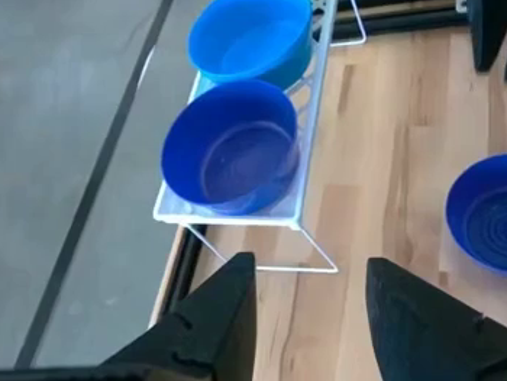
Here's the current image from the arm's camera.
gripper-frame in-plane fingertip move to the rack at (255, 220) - left 25 mm, down 92 mm
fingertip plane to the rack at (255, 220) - 248 mm
